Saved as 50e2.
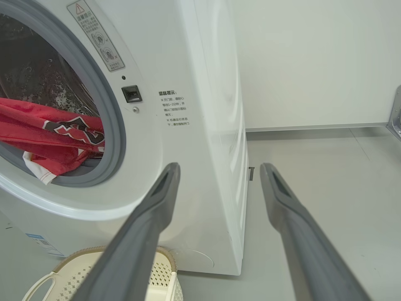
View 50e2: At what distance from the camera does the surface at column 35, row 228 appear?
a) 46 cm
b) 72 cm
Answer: a
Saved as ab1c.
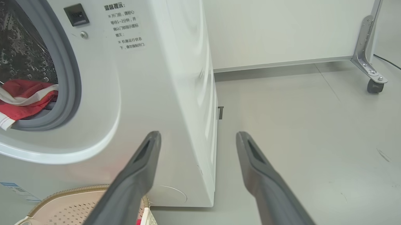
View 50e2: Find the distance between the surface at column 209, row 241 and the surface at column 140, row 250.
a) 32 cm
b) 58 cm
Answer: a
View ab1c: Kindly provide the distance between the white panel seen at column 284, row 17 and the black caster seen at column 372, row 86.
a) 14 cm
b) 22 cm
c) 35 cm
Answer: c
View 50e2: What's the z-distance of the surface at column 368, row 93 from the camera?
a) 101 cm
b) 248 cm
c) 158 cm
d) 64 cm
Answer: d
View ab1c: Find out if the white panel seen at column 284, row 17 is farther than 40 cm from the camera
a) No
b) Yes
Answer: b
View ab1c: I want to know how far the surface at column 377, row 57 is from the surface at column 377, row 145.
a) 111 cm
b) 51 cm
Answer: b
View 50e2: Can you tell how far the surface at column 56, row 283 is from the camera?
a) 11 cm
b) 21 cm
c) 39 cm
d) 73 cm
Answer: c
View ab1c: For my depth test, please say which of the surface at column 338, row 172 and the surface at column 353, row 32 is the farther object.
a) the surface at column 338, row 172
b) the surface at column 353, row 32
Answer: b
